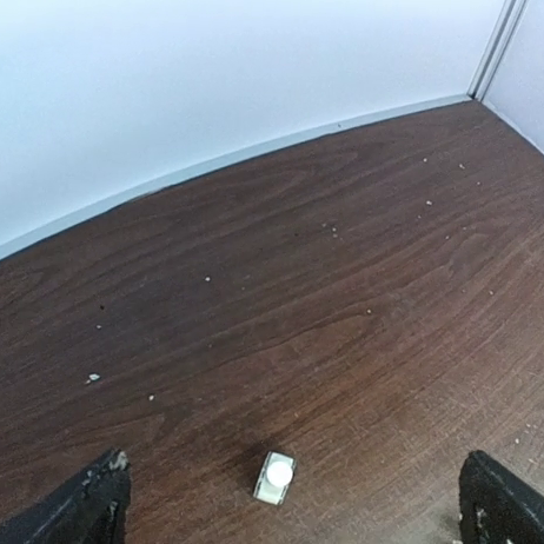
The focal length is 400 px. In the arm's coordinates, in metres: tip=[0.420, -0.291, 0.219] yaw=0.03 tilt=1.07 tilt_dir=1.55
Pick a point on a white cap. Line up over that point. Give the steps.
White cap: at (279, 470)
Going straight down, the gripper lands at: (266, 509)
Error right in the picture: about 0.007 m
Error up in the picture: about 0.026 m
Picture right, in the arm's axes = (cos(yaw), sin(yaw)) = (cos(0.03), sin(0.03)) = (1.000, 0.030)
Picture up, in the arm's axes = (-sin(yaw), cos(yaw)) = (-0.030, 1.000)
Move = error right * picture right + error up * picture up = 0.007 * (1.000, 0.030) + 0.026 * (-0.030, 1.000) = (0.006, 0.026) m
New position = tip + move = (0.420, -0.291) + (0.006, 0.026) = (0.426, -0.265) m
Length of the move = sqrt(0.006^2 + 0.026^2) = 0.027 m
Already lined up (within 0.02 m)? 0.027 >= 0.02, so no
